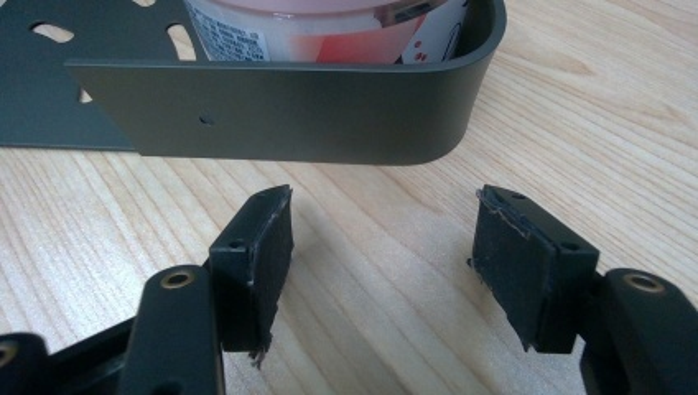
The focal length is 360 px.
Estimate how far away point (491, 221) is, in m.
0.082
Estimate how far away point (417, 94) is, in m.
0.097
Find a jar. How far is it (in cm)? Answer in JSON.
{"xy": [267, 30], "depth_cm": 8.8}
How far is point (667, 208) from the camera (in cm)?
11.4
